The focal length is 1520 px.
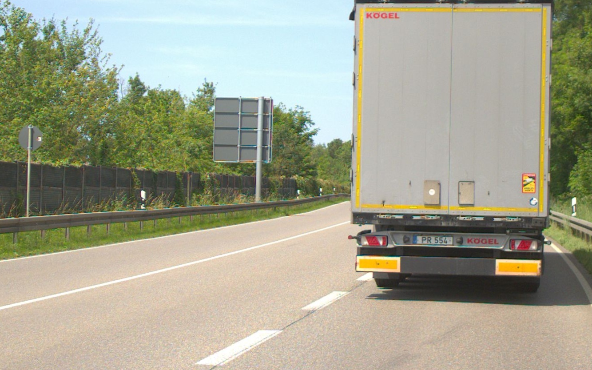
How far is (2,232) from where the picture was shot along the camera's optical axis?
30.8 meters

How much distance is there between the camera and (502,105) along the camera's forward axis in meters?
19.2

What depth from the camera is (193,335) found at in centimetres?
1551

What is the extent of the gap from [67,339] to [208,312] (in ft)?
11.5

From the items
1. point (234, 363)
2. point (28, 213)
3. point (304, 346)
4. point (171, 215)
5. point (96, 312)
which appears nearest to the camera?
point (234, 363)

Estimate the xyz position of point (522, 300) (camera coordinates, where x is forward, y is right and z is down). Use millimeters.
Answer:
(21350, 3163, 1595)

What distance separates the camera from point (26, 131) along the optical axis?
44.0 metres

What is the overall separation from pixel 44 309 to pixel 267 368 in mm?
6454

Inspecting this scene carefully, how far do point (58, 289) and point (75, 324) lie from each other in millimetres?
5455

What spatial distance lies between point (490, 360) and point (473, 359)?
0.15 meters

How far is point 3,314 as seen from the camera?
1760 cm

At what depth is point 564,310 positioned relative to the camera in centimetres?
1954

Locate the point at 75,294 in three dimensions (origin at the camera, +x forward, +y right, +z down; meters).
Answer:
(20.85, -3.04, 1.49)

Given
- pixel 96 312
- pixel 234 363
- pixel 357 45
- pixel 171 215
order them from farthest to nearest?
pixel 171 215
pixel 357 45
pixel 96 312
pixel 234 363

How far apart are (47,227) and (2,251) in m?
2.89

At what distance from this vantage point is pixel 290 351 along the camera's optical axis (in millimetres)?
13901

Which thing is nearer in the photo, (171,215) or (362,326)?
(362,326)

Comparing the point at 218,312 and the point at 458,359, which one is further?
the point at 218,312

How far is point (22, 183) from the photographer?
120ft

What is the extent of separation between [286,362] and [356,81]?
279 inches

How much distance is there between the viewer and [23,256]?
101ft

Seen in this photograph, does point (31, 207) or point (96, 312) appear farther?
point (31, 207)

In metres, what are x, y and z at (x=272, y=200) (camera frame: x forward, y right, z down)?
(77.03, -1.21, 0.77)
